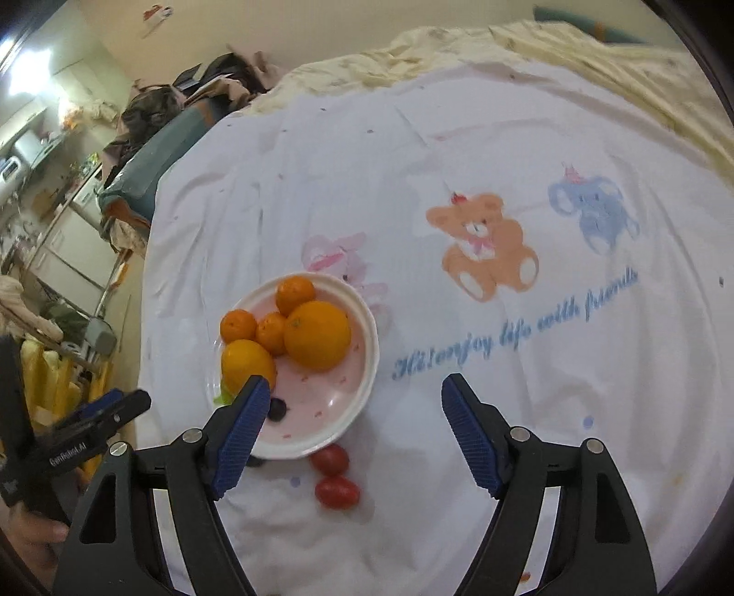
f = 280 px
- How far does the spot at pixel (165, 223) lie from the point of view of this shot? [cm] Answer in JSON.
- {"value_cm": 41.7}
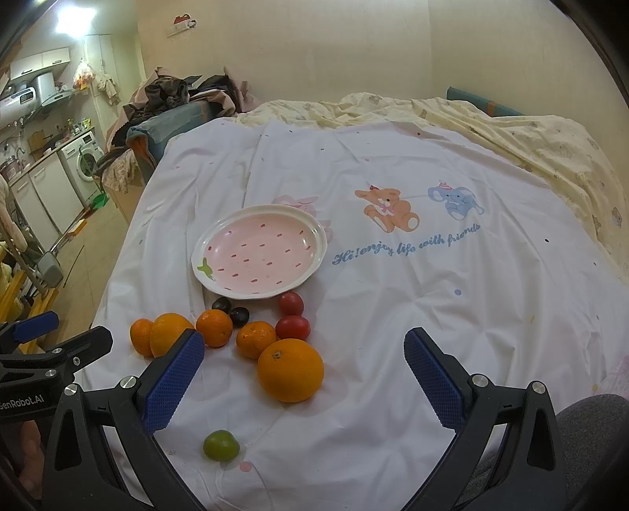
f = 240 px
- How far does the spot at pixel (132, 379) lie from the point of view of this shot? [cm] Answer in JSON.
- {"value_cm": 6.2}
